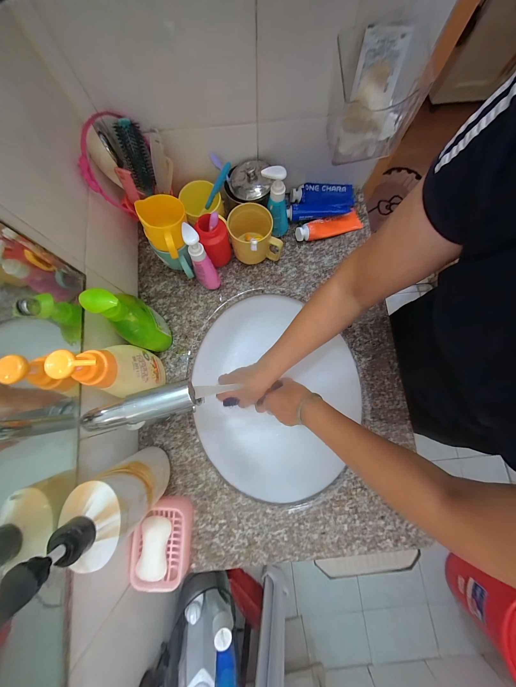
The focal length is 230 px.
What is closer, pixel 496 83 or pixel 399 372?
pixel 399 372

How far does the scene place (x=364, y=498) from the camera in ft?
1.419

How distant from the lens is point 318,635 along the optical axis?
3.513ft

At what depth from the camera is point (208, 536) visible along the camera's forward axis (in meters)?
0.422

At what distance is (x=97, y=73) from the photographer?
33.2 cm

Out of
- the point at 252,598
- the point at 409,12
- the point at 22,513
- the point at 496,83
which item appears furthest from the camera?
the point at 496,83

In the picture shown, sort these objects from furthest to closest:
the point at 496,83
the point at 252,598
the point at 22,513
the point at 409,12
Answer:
the point at 496,83
the point at 252,598
the point at 409,12
the point at 22,513

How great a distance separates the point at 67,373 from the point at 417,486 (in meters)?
0.406

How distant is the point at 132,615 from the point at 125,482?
19.01 inches

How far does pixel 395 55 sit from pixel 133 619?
110.5cm

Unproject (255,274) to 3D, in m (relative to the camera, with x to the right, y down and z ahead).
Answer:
(-0.006, -0.151, 0.512)

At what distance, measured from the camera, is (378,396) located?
46.6 cm

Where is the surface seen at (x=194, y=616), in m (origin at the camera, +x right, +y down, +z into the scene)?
(-0.130, 0.562, 0.481)

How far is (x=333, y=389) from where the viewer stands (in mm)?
523

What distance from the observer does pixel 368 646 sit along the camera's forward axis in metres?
1.068

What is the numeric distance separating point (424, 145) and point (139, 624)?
7.820 feet

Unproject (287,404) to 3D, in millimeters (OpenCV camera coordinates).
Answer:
(55, 114, 434)

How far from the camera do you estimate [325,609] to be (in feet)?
3.599

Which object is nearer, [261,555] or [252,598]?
[261,555]

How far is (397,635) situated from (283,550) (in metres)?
1.322

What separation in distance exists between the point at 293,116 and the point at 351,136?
11.0 cm

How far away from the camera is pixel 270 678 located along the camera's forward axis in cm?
79.8

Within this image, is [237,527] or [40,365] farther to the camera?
[237,527]
